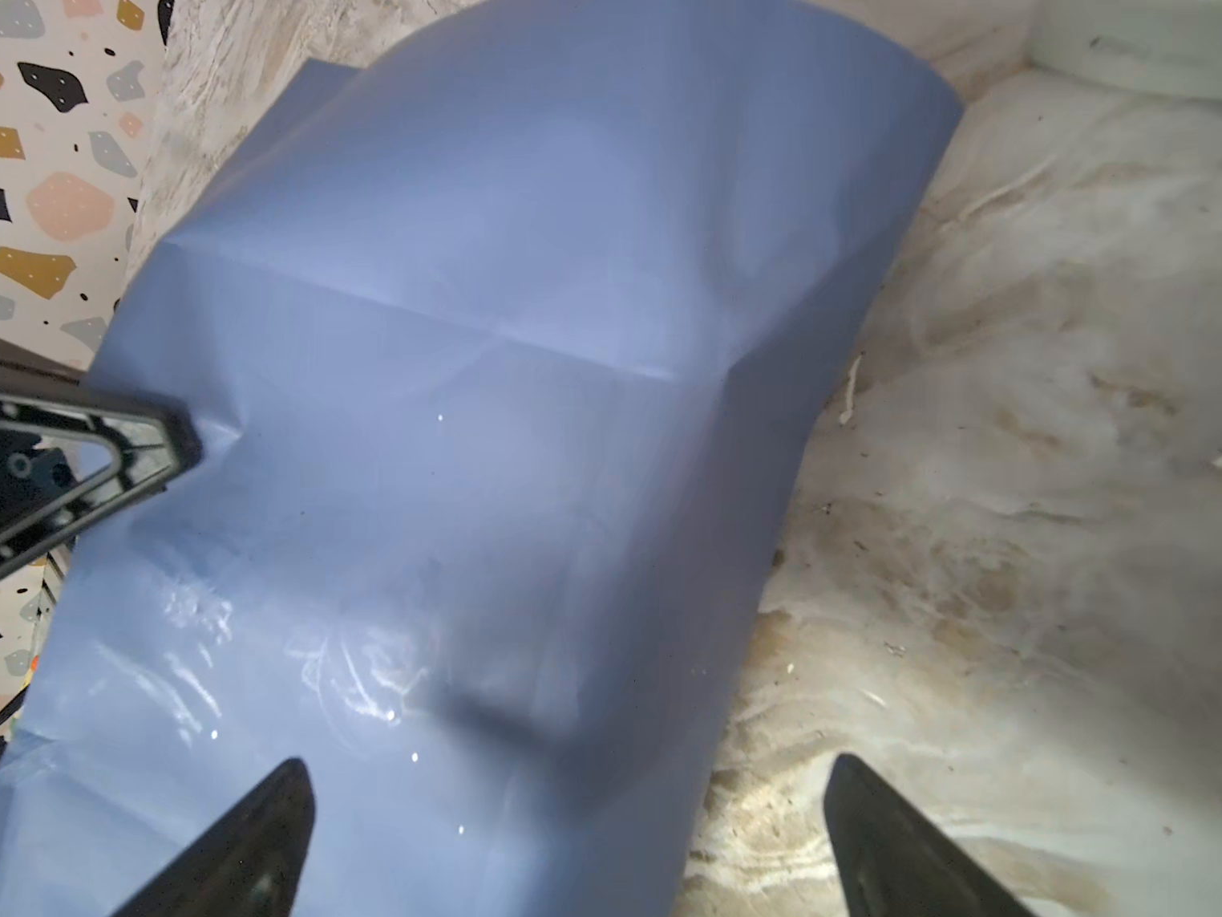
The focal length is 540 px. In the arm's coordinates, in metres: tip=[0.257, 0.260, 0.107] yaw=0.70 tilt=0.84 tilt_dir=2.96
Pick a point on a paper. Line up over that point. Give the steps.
Paper: pixel (479, 501)
Where the gripper would land: (732, 686)
Gap right in the image ≈ -0.020 m
Gap up in the image ≈ 0.047 m
Image right, in the arm's axes = (cos(yaw), sin(yaw)) = (cos(0.70), sin(0.70)) = (0.765, 0.644)
Image up, in the arm's axes = (-sin(yaw), cos(yaw)) = (-0.644, 0.765)
Move = gap right · image right + gap up · image up = -0.020 · (0.765, 0.644) + 0.047 · (-0.644, 0.765) = (-0.046, 0.023) m
Goal = tip + move = (0.257, 0.260) + (-0.046, 0.023) = (0.211, 0.283) m
Length of the move = √((-0.046)² + 0.023²) = 0.051 m
Lined up to begin with (within 0.02 m)? 0.051 ≥ 0.02, so no
